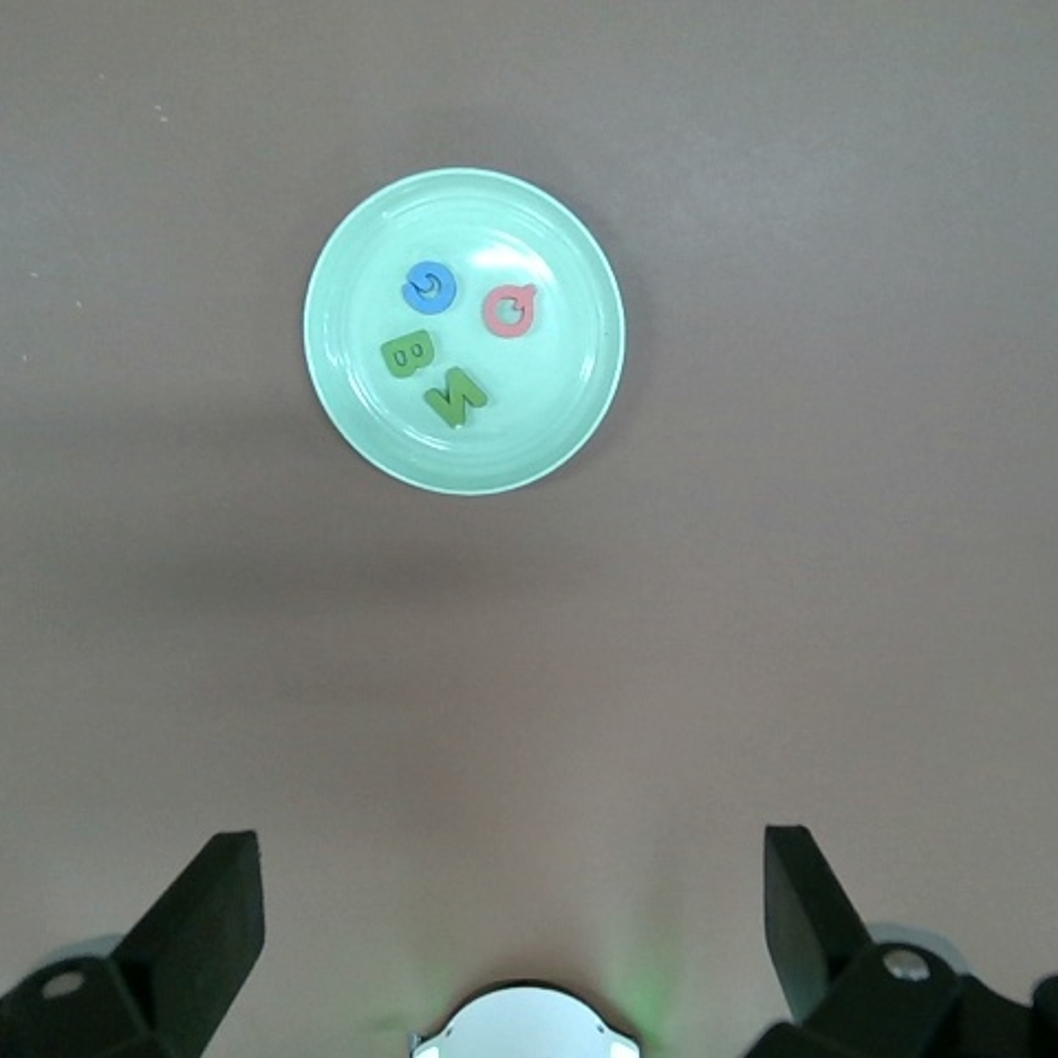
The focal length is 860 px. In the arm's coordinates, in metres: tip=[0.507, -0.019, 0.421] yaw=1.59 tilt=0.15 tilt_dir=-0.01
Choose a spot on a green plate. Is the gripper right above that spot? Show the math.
Green plate: at (565, 422)
Spot straight below the gripper: (548, 459)
Error right in the picture ≈ 0.010 m
Error up in the picture ≈ 0.022 m
Picture right, in the arm's axes = (cos(yaw), sin(yaw)) = (cos(1.59), sin(1.59)) = (-0.019, 1.000)
Picture up, in the arm's axes = (-sin(yaw), cos(yaw)) = (-1.000, -0.019)
Move = error right × picture right + error up × picture up = 0.010 × (-0.019, 1.000) + 0.022 × (-1.000, -0.019) = (-0.022, 0.010) m
Target = tip + move = (0.507, -0.019) + (-0.022, 0.010) = (0.485, -0.009) m
Length of the move = √((-0.022)² + 0.010²) = 0.024 m
Lined up (within 0.02 m)? 0.024 ≥ 0.02, so no
